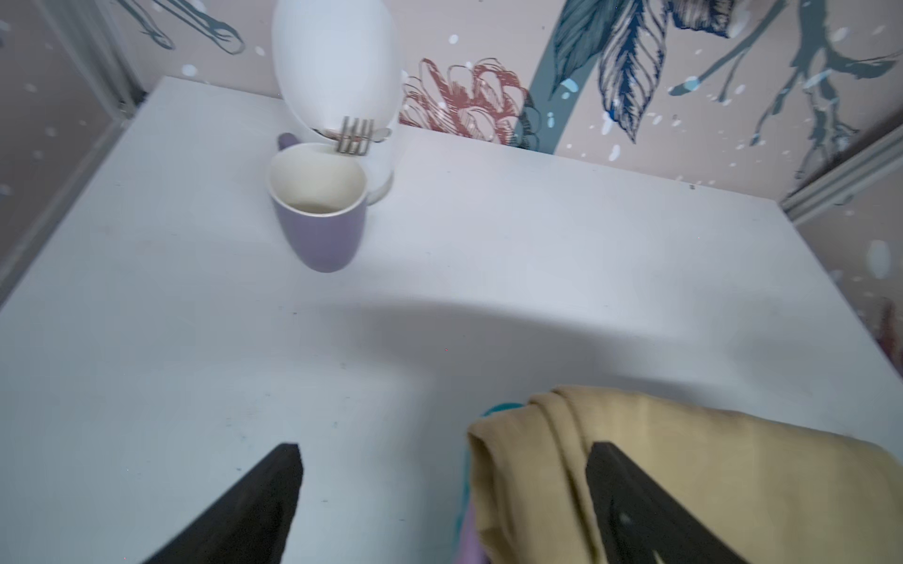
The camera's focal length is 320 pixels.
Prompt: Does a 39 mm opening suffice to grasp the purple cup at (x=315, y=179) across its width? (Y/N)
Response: N.

